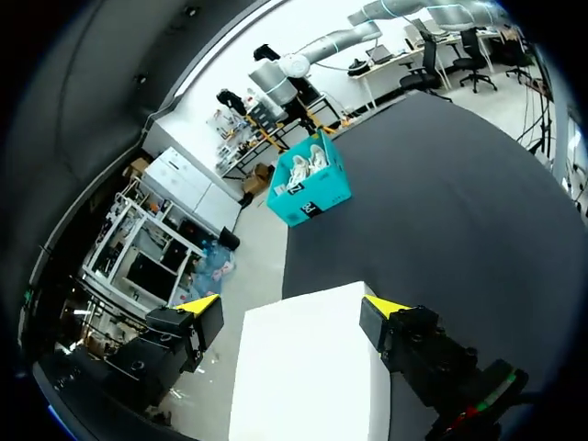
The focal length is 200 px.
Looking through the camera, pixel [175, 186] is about 104.2 in away.
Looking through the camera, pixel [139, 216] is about 85.0 in away.
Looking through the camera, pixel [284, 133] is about 131.6 in away.
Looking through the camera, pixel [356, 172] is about 29.4 in away.
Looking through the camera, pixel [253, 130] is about 115.5 in away.
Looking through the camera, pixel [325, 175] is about 24.5 in away.
